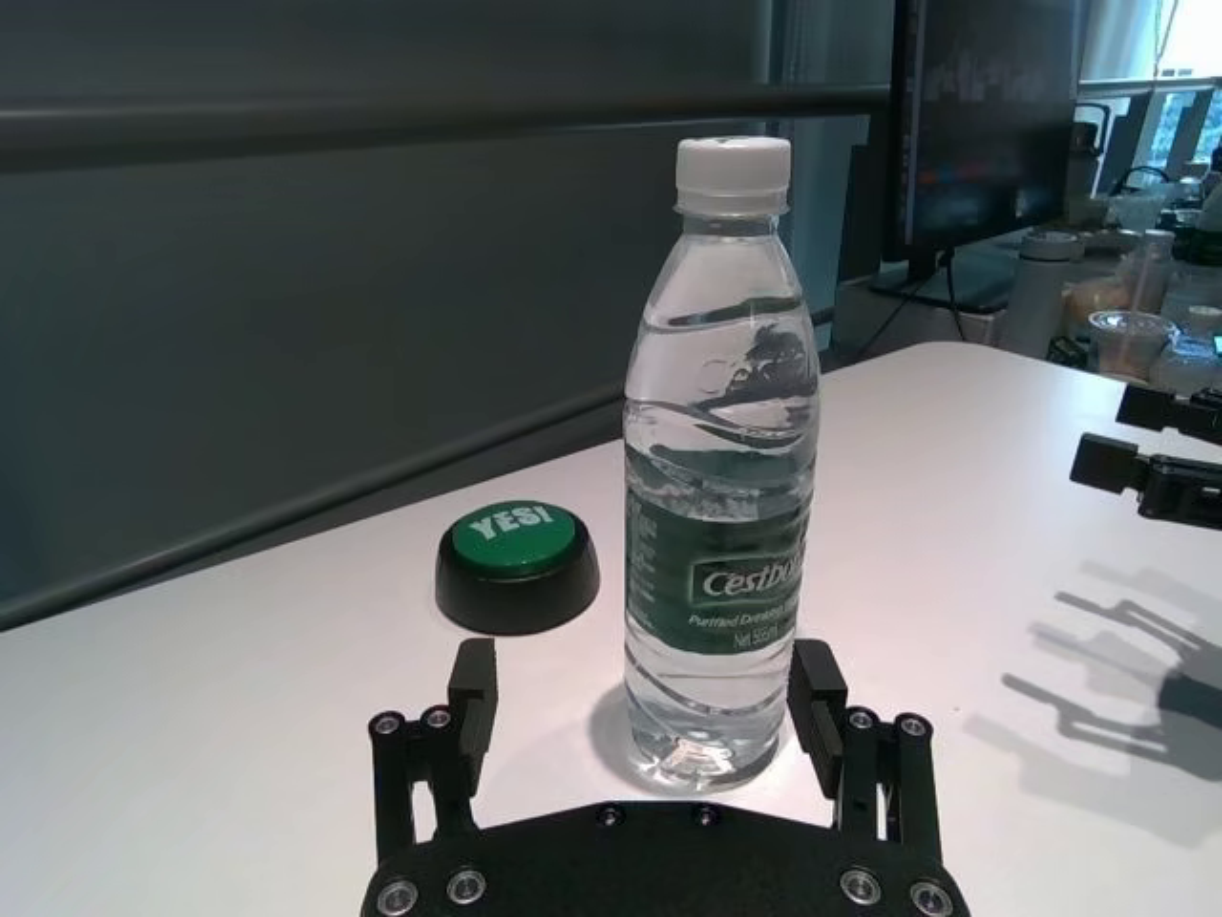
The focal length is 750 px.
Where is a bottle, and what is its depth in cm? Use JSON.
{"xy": [722, 373], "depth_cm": 21.2}
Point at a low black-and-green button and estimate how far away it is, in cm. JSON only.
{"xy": [516, 562], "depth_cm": 35.4}
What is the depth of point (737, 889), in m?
0.10
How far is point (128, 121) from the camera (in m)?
0.52
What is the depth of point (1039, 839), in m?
0.26
